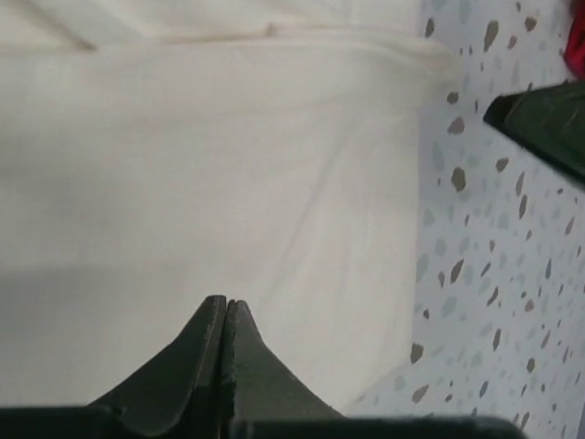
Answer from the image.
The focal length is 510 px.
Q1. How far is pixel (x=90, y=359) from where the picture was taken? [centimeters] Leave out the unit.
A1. 20

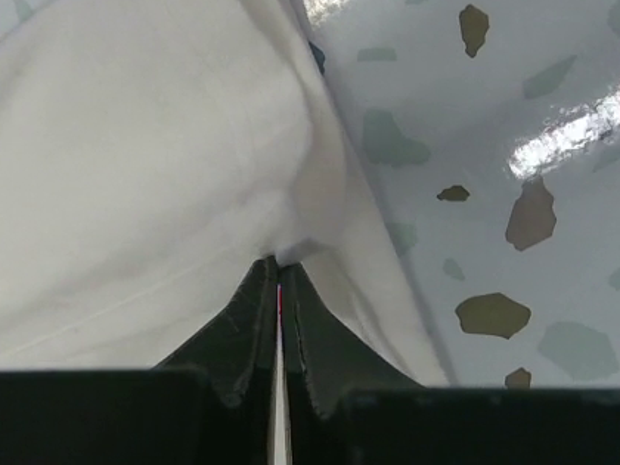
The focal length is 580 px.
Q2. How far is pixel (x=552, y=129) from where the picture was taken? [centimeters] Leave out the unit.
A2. 16

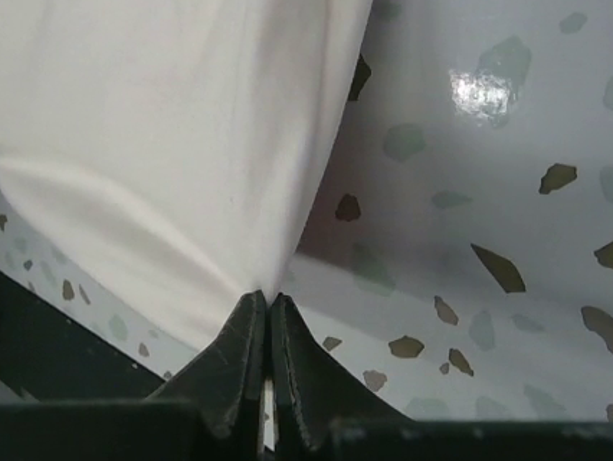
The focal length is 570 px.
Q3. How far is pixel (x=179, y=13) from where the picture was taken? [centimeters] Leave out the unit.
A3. 18

